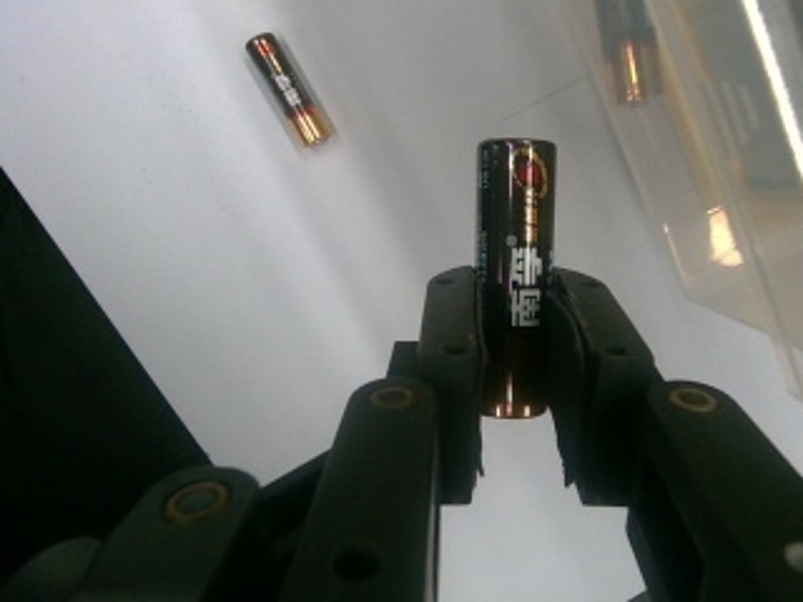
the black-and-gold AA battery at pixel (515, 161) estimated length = 0.054m
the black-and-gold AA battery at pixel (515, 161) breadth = 0.014m
